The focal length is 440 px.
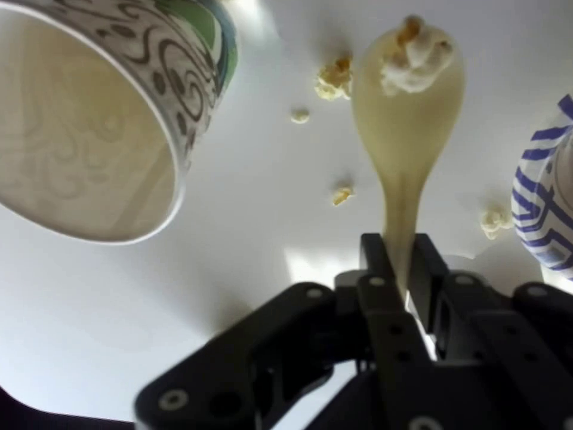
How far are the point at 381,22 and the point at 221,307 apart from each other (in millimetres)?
255

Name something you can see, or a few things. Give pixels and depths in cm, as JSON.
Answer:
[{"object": "pale yellow spoon", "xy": [406, 128], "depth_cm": 13.9}, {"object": "patterned paper cup", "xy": [178, 71], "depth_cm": 14.9}]

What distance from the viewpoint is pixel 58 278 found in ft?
1.29

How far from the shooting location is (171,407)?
0.08m

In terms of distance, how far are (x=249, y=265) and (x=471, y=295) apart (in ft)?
0.74

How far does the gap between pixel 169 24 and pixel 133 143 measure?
51 millimetres

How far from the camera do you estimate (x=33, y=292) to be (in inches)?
16.42

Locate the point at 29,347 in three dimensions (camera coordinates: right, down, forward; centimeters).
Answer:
(-27.2, 14.1, 48.4)

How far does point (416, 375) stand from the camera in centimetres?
8.1

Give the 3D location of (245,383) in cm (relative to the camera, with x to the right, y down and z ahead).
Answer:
(-0.8, 3.4, 9.0)

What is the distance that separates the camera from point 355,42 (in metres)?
0.21

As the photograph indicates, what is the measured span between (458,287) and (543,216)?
126 millimetres

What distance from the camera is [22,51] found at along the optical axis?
16.3 centimetres

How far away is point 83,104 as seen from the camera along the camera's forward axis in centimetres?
18.3

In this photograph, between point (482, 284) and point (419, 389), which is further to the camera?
point (482, 284)

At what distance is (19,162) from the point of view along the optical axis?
17.1cm

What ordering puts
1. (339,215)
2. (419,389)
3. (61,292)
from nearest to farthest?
(419,389), (339,215), (61,292)

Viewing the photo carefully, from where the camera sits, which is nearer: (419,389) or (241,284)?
(419,389)
